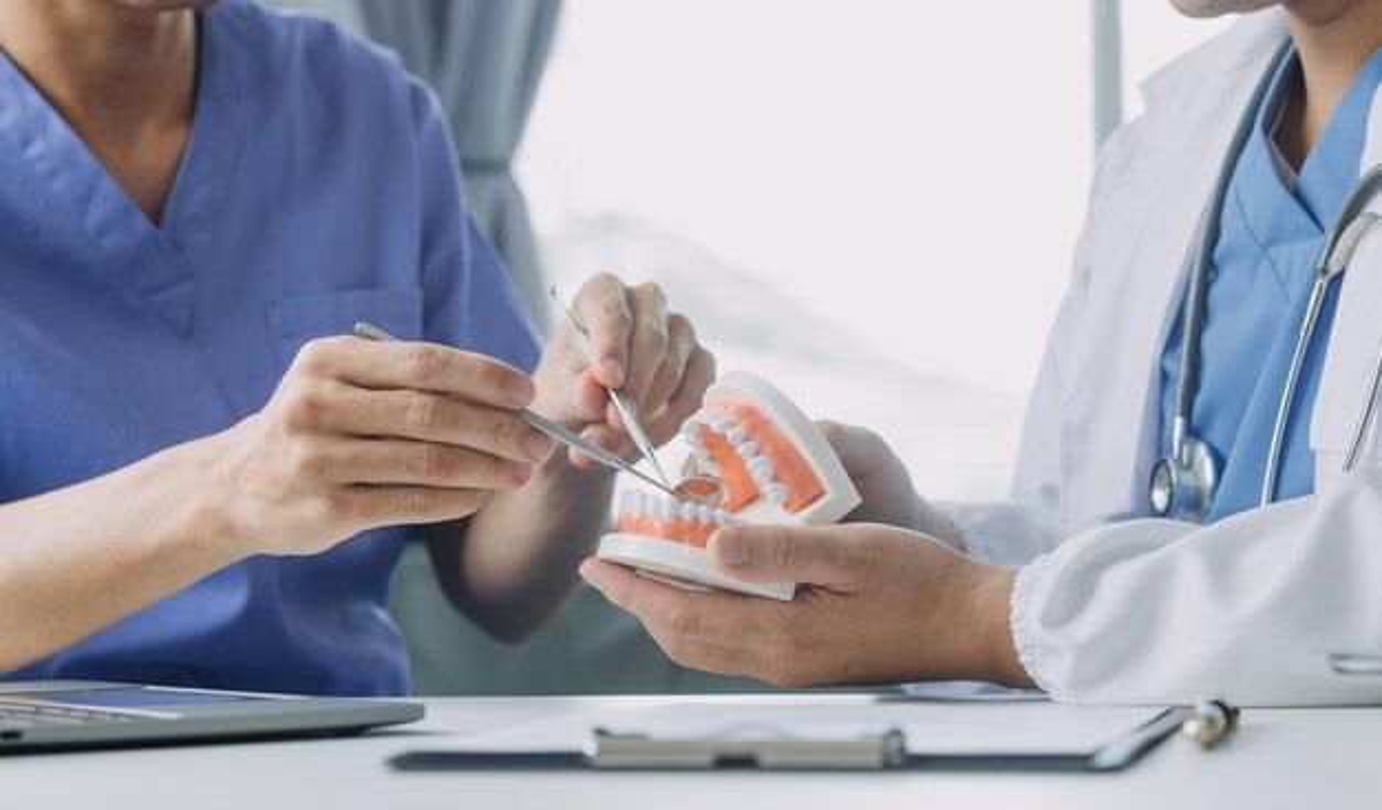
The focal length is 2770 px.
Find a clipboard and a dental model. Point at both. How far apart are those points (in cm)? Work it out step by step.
Clipboard: pixel (793, 753), depth ≈ 80.9 cm
Dental model: pixel (749, 486), depth ≈ 105.6 cm
Difference across the image ≈ 7.1 cm
Depth difference = 105.6 - 80.9 = 24.7 cm
Distance = sqrt(difference across the image^2 + depth difference^2) = sqrt(7.1^2 + 24.7^2) = 25.7 cm
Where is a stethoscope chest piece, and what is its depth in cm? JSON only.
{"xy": [1186, 482], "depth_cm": 119.9}
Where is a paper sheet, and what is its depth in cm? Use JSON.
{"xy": [851, 720], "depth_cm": 92.2}
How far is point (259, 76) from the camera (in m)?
1.370
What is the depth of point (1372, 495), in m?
0.983
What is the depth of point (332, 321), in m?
1.321
